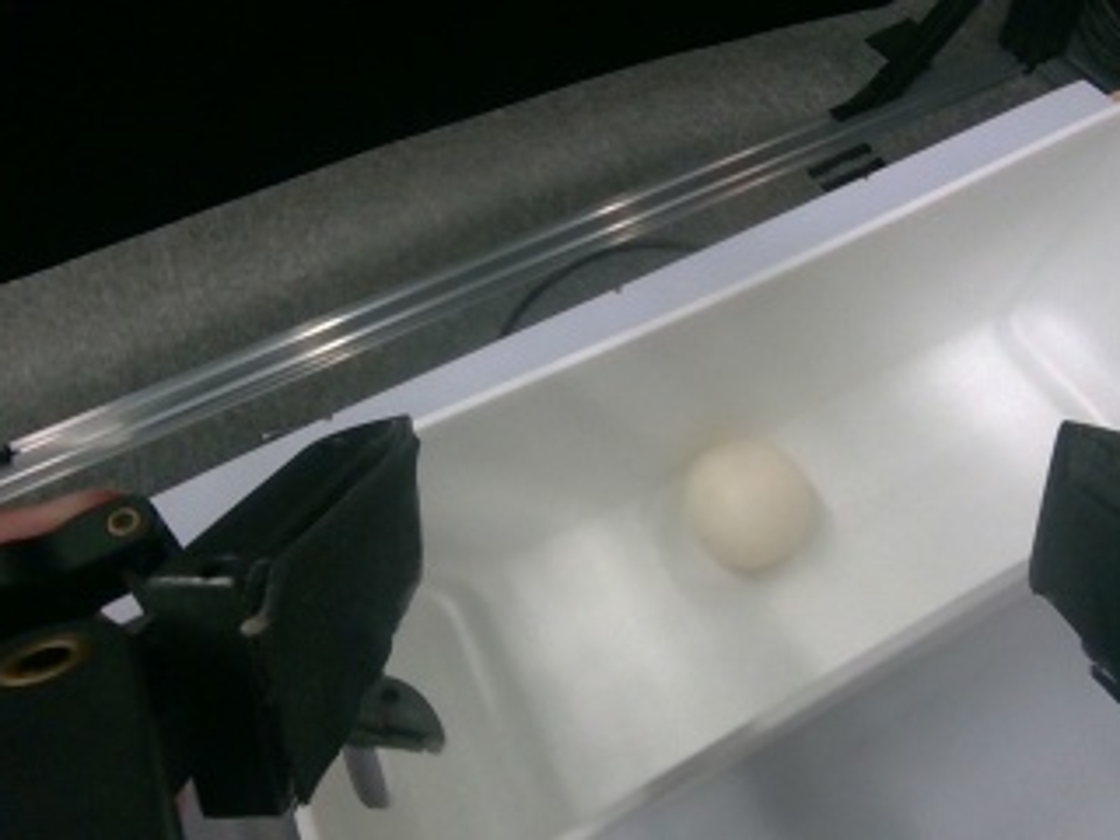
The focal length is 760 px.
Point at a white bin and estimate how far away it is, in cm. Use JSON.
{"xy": [1030, 264], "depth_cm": 26.6}
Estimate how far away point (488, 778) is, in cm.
22.1
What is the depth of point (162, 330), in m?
1.19
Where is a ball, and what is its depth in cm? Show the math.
Position in the image: (750, 505)
Edge pixels: (711, 450), (783, 558)
Span in pixels = √((783 − 711)² + (558 − 450)²) = 130 px
Actual span ≈ 4.4 cm
Depth = focal length × actual span / span in pixels = 760 × 4.4 / 130 = 25.7 cm
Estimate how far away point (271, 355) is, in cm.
113.8
